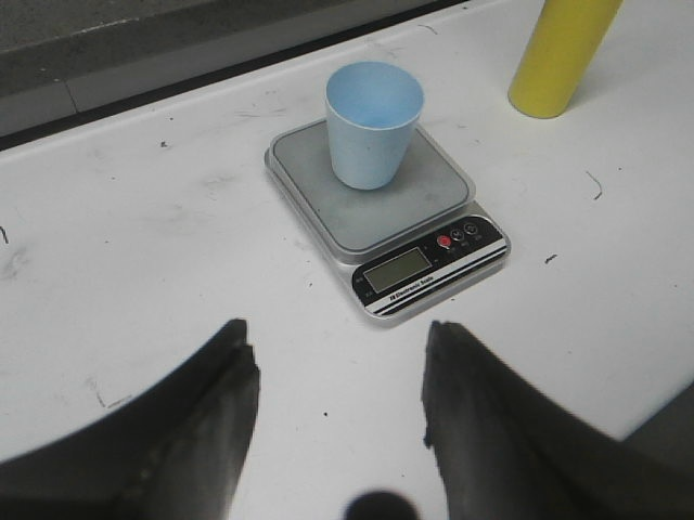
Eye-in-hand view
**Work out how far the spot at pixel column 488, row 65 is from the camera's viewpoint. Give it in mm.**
Close to 620 millimetres.

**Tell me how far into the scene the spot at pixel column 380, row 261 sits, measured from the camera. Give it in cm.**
Approximately 43 centimetres.

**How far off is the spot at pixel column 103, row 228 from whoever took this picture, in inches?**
It's about 18 inches away.

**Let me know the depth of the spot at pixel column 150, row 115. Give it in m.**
I'd estimate 0.53 metres.

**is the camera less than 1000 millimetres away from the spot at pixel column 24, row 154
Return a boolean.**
True

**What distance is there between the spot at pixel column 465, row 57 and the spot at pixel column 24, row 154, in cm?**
Around 47 centimetres, point to point.

